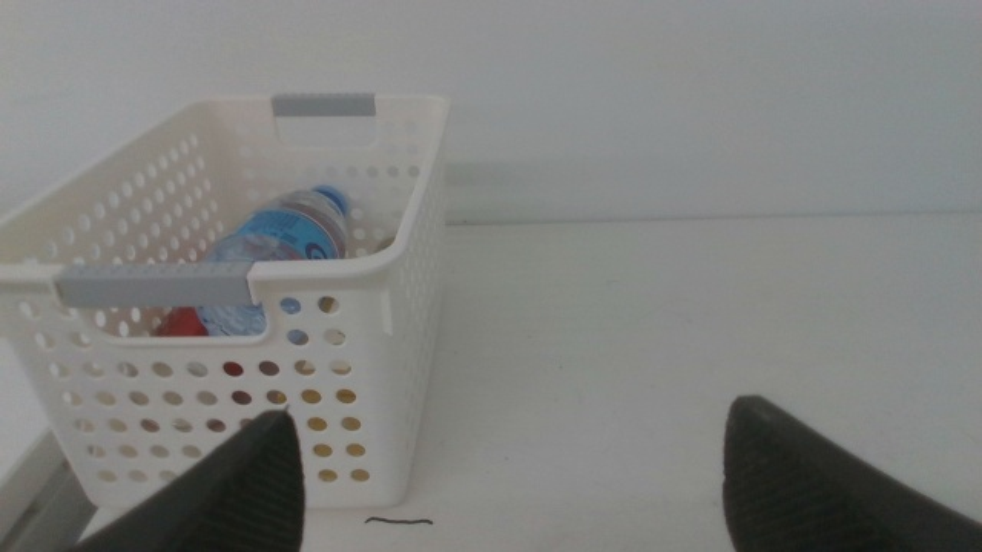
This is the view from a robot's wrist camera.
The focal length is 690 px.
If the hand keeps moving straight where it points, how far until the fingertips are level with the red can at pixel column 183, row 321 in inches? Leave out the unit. 9.5
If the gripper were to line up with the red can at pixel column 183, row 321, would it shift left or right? left
